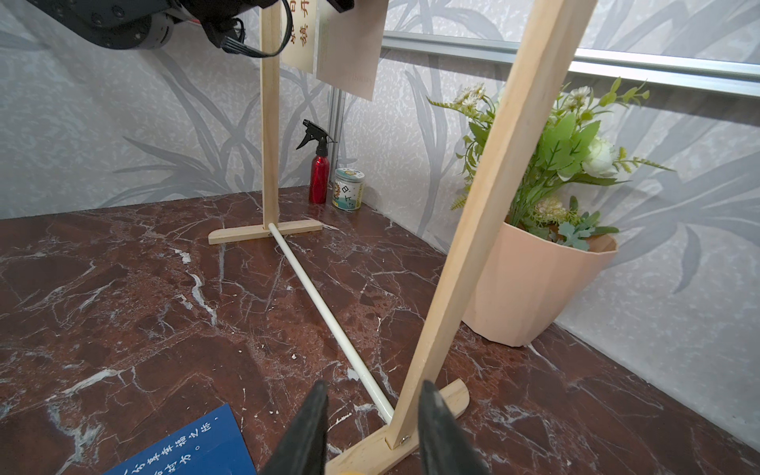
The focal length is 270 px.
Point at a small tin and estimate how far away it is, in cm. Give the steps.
Location: (349, 179)
Endpoints: (333, 187), (362, 190)
Apparent span = √((362 - 333)² + (190 - 187)²) = 29 px
Actual span ≈ 7.8 cm
Depth = focal length · actual span / apparent span = 270 · 7.8 / 29 = 72.6 cm
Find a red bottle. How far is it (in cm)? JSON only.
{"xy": [315, 132], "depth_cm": 66.1}
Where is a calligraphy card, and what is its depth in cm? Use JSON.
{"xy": [204, 449], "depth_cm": 23.9}
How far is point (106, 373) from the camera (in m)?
0.277
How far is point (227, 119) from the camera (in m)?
0.654
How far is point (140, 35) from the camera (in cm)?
18.2
